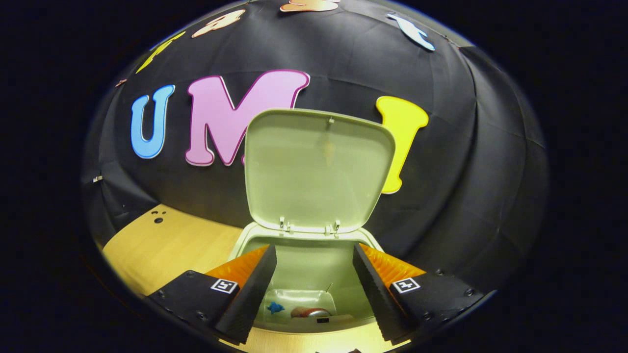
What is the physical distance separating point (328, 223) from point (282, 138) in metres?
0.148

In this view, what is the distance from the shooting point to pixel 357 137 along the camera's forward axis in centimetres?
16.7

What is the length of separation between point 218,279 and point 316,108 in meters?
0.375

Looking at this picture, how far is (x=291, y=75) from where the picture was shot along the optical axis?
283mm

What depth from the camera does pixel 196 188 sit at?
44.3 centimetres

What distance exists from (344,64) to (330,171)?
32.1 centimetres

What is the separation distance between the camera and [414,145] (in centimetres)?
36.1

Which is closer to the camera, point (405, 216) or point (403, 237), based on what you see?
point (405, 216)

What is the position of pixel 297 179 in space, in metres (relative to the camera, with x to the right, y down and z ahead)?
(-0.020, -0.004, 0.190)

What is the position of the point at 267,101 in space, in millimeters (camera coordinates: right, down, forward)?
(-108, -211, 311)

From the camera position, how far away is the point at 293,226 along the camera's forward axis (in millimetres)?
224

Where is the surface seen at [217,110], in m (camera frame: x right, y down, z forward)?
(-0.245, -0.205, 0.304)

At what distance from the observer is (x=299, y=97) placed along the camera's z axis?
313mm

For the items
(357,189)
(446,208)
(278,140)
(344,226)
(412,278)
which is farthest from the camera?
(446,208)

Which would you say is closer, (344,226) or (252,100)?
(344,226)

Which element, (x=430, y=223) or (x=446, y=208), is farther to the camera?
(x=430, y=223)

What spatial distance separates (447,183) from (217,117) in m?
0.751

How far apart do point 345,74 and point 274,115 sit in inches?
10.74

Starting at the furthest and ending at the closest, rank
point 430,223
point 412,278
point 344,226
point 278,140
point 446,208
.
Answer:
1. point 430,223
2. point 446,208
3. point 344,226
4. point 278,140
5. point 412,278

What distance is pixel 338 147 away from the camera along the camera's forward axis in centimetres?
17.3

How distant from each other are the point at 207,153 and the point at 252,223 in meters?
0.297

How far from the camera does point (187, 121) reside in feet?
0.996

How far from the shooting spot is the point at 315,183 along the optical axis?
193 mm
